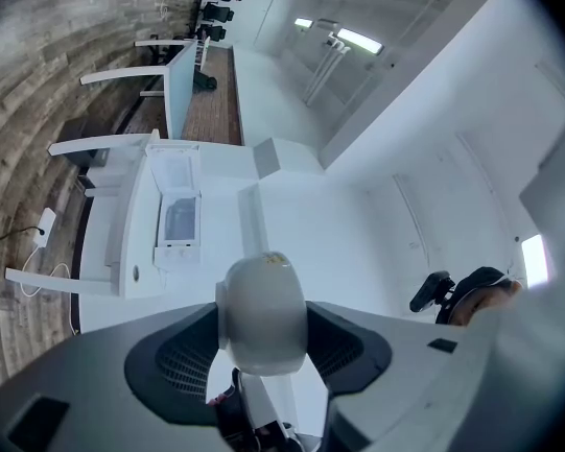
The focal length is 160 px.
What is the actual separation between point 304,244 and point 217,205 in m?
0.75

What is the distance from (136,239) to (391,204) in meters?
2.25

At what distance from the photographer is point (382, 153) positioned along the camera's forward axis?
130.2 centimetres

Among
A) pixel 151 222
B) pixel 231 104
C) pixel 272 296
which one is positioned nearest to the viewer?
pixel 272 296

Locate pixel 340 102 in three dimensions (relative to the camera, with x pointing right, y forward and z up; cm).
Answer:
(100.8, 214.7, 201.2)

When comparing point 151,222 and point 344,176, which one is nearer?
point 151,222

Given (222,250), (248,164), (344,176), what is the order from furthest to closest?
(344,176)
(248,164)
(222,250)

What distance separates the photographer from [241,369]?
0.297ft

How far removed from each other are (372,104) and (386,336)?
1.42 m

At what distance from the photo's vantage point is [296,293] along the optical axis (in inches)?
3.97

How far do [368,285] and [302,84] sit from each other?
394.0 cm

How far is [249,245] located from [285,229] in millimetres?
306

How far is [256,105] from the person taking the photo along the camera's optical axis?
5.816 ft

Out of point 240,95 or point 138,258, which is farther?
point 240,95

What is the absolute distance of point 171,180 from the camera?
684 mm

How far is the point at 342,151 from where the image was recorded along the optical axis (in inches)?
48.64

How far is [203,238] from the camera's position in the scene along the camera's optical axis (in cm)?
103.2

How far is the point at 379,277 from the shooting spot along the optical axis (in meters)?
1.50

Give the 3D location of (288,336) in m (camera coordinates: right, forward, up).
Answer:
(0.005, 0.092, -0.073)

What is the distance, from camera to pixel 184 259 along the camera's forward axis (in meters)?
0.68

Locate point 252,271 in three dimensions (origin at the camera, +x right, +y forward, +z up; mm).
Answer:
(-20, 101, -31)

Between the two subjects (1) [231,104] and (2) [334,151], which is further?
(1) [231,104]

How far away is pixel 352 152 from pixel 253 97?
167.1cm
